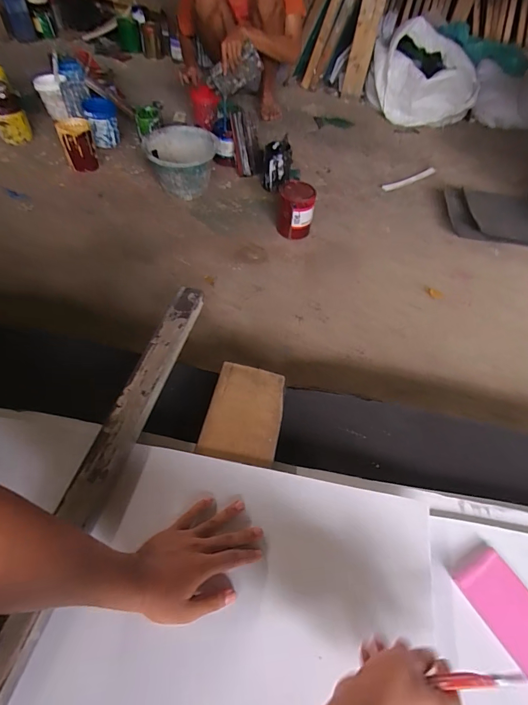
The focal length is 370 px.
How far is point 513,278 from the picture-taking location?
1097mm

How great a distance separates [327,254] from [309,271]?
101 millimetres

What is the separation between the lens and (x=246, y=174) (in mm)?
1354

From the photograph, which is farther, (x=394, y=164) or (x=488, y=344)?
(x=394, y=164)

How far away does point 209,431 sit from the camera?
0.622 m

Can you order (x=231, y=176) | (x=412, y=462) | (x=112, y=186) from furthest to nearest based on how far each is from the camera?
1. (x=231, y=176)
2. (x=112, y=186)
3. (x=412, y=462)

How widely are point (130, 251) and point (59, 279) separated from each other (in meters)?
0.210

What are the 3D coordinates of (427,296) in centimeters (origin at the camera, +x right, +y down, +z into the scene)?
(46.6, -16.0, 105.3)

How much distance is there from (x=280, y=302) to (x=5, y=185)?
3.176 feet

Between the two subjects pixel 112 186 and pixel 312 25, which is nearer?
pixel 112 186

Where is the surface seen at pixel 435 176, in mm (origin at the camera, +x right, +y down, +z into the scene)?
(652, -667, 1401)

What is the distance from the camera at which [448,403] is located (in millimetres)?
873

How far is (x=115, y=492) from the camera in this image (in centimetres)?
53.3

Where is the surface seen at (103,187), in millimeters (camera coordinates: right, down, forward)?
(-525, -541, 1210)

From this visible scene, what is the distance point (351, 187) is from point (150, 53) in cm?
127.7

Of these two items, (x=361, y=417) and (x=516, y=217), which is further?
(x=516, y=217)

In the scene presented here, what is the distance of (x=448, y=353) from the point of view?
3.133ft

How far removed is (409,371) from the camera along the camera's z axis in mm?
922

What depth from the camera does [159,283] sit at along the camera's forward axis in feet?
3.293

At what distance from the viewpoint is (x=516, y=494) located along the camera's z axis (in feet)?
2.139

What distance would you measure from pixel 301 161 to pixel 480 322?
0.883 m

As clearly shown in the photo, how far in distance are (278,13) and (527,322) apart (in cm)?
127.7

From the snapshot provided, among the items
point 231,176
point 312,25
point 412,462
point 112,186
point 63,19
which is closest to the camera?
point 412,462
